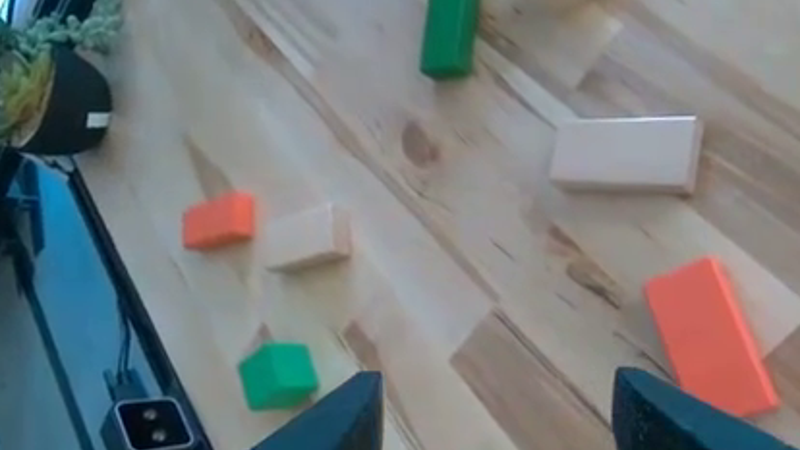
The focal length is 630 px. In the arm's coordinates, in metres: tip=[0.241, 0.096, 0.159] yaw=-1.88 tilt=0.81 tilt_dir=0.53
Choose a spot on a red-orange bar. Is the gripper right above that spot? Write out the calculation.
Red-orange bar: at (714, 333)
Spot straight below the gripper: (735, 386)
Error right in the image ≈ -0.006 m
Error up in the image ≈ 0.020 m
Image right, in the arm's axes = (cos(yaw), sin(yaw)) = (cos(-1.88), sin(-1.88)) = (-0.304, -0.953)
Image up, in the arm's axes = (-sin(yaw), cos(yaw)) = (0.953, -0.304)
Move = error right · image right + error up · image up = -0.006 · (-0.304, -0.953) + 0.020 · (0.953, -0.304) = (0.021, 0.000) m
Target = tip + move = (0.241, 0.096) + (0.021, 0.000) = (0.262, 0.096) m
Length of the move = √(0.021² + 0.000²) = 0.021 m
Lined up (within 0.02 m)? 0.021 ≥ 0.02, so no
